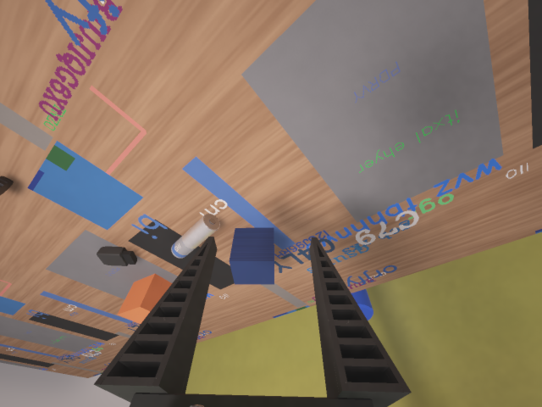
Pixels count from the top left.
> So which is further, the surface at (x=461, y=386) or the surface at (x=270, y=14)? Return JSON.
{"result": "surface at (x=461, y=386)"}
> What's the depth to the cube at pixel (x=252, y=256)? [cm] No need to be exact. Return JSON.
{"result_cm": 22}
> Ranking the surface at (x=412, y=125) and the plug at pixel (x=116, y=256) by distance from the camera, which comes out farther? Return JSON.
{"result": "plug at pixel (x=116, y=256)"}
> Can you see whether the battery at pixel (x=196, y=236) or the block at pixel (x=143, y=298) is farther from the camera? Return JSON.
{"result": "block"}
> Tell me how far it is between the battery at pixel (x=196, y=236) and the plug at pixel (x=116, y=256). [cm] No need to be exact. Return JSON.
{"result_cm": 12}
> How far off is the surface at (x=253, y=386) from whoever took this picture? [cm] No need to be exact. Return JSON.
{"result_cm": 64}
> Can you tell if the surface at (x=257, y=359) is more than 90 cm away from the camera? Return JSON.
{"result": false}
